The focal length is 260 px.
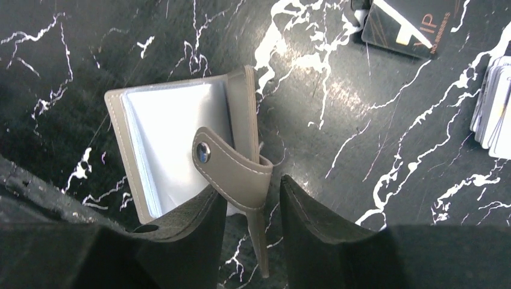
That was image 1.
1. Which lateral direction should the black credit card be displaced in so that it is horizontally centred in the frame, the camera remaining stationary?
left
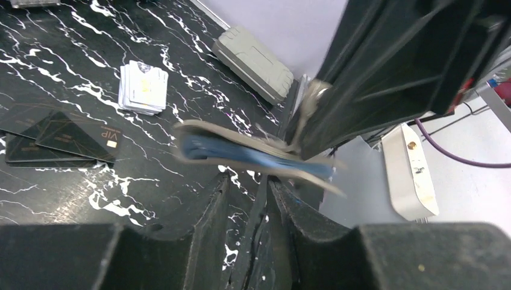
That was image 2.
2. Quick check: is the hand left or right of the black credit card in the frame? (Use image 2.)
right
